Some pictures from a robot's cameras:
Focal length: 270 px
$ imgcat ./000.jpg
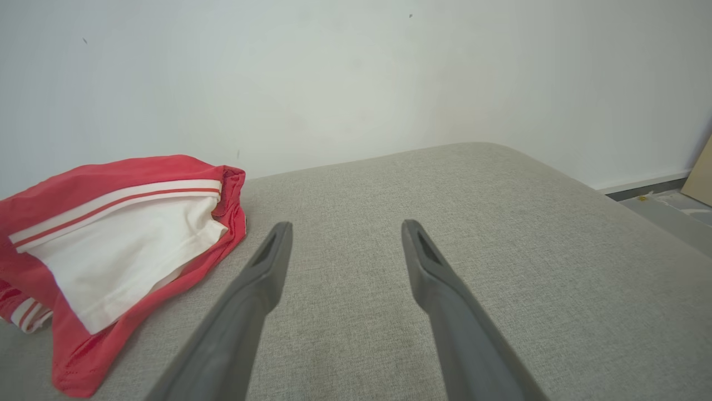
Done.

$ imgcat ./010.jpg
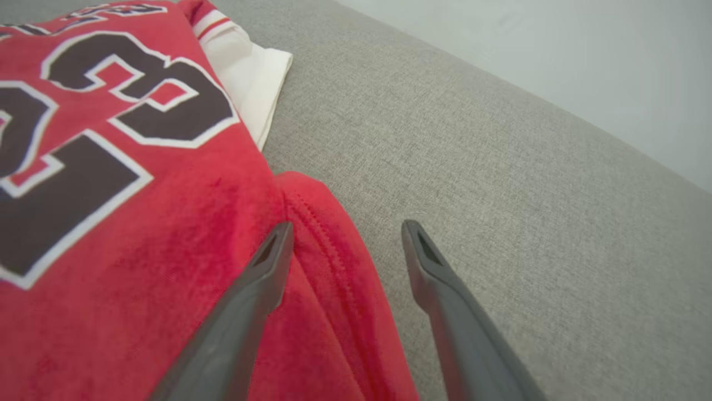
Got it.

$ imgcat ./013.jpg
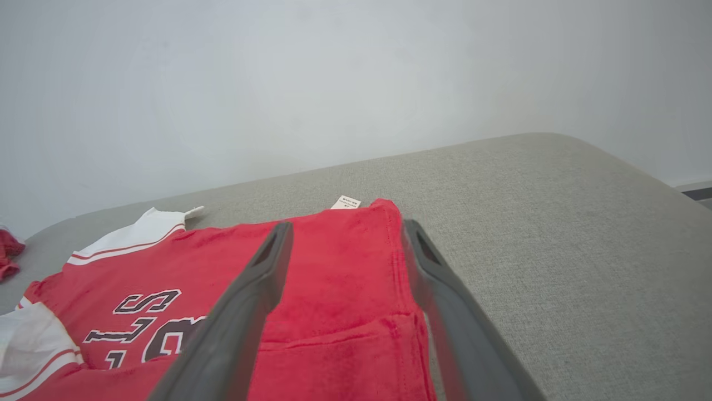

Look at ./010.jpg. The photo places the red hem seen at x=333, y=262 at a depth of 0.105m.
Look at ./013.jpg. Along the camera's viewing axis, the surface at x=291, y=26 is 0.482m out.
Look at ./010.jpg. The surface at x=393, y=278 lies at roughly 0.114m from the camera.
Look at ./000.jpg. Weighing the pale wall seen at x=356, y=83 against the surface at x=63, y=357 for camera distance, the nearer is the surface at x=63, y=357.
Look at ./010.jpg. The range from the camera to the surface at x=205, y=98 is 0.107m.
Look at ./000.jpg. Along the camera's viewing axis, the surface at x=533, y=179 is 0.331m out.
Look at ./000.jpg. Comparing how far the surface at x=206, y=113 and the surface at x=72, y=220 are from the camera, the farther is the surface at x=206, y=113.
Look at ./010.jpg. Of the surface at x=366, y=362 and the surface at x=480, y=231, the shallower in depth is the surface at x=366, y=362.
